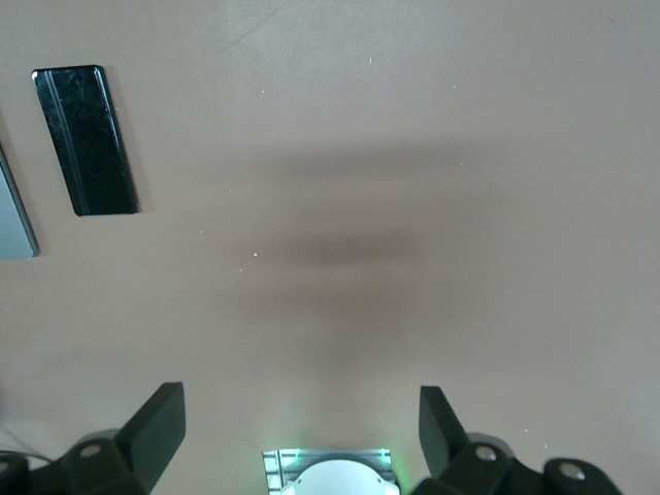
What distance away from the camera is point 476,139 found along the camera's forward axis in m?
0.426

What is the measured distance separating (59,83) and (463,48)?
0.415 meters

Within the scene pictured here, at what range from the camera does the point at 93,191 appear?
45.5cm

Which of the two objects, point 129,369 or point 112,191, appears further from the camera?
point 129,369

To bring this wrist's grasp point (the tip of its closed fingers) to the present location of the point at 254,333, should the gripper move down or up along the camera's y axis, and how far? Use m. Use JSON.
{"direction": "down", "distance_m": 0.053}

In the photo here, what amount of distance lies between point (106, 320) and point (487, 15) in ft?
1.879

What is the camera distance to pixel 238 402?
1.903 ft

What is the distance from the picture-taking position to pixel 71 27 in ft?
1.294

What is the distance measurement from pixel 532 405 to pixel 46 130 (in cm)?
71.2

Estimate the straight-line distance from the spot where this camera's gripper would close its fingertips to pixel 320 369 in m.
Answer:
0.403

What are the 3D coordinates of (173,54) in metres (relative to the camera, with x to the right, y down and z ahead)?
(-0.161, -0.198, 0.401)

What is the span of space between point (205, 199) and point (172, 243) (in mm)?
74

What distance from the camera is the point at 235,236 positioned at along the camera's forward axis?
1.568 feet

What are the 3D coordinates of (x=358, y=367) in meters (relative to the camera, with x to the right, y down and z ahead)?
(0.035, 0.163, 0.550)

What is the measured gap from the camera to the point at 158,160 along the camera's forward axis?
444 mm

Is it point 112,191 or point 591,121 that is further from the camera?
point 112,191

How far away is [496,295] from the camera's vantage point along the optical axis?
499 mm

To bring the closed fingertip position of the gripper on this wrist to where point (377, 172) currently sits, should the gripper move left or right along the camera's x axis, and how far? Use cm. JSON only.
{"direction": "right", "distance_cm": 6.1}

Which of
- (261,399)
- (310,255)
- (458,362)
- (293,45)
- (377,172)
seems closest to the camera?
(293,45)

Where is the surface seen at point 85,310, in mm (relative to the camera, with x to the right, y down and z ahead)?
(-329, 82, 526)

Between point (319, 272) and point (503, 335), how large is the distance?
10.14 inches

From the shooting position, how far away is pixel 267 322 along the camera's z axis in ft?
1.721

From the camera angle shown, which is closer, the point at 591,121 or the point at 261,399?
the point at 591,121

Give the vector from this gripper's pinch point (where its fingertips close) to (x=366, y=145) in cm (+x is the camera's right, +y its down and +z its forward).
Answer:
(4.8, -17.1, 26.8)

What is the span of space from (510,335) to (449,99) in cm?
31.2

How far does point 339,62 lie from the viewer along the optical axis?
1.313 feet

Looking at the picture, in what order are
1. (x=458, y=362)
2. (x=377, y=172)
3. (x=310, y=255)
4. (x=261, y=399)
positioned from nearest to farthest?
(x=377, y=172)
(x=310, y=255)
(x=458, y=362)
(x=261, y=399)
